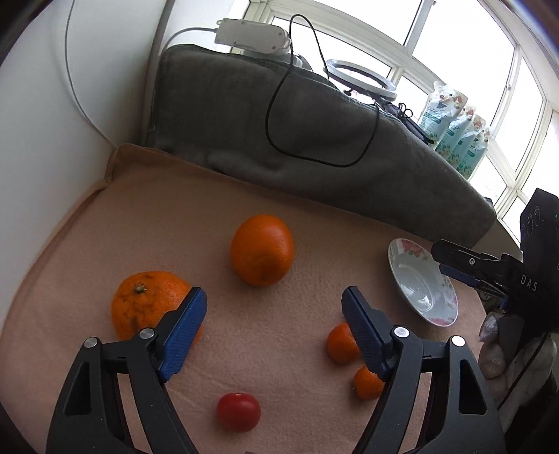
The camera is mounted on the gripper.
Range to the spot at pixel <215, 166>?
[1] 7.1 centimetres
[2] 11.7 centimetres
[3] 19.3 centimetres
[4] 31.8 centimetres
4
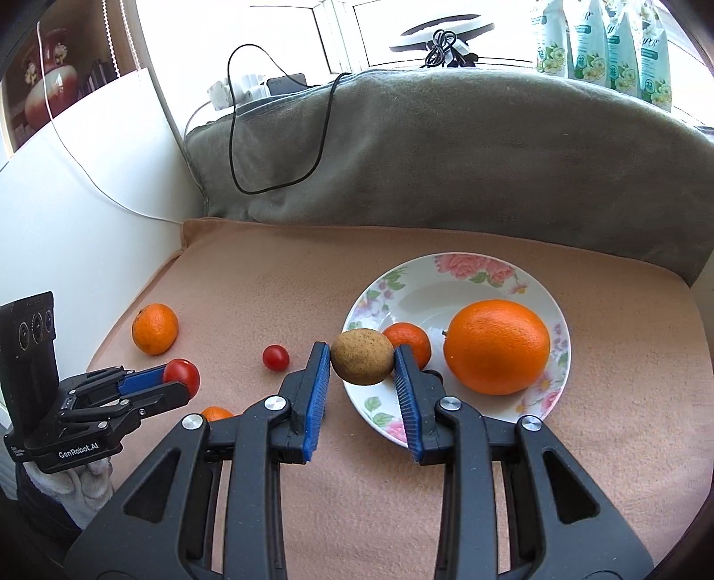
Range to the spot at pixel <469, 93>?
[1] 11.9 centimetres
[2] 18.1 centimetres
2
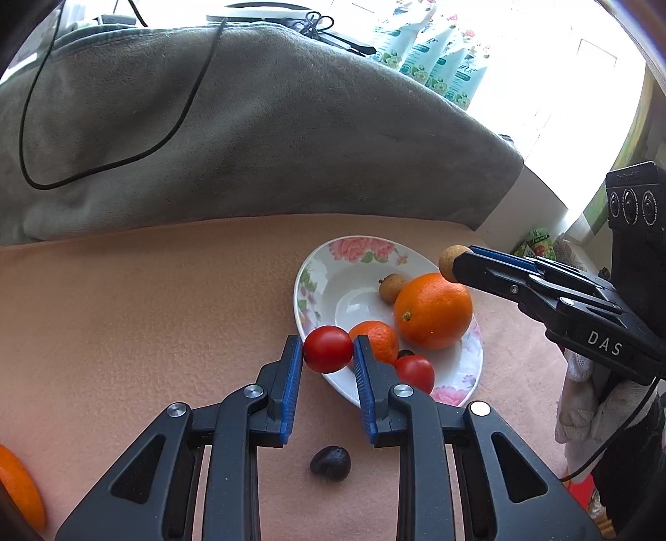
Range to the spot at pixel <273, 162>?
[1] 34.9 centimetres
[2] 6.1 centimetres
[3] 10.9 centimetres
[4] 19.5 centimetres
4
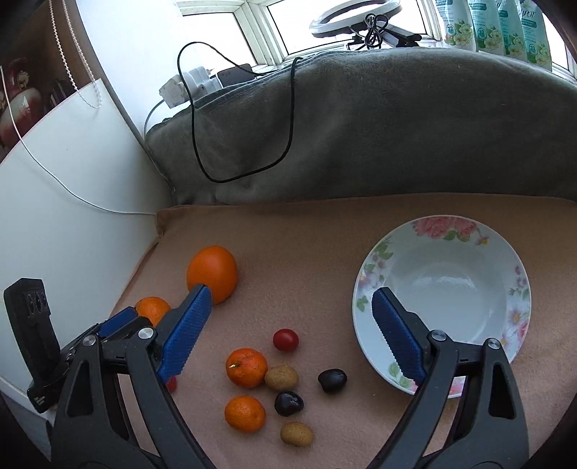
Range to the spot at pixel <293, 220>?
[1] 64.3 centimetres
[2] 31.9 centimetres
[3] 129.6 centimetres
2
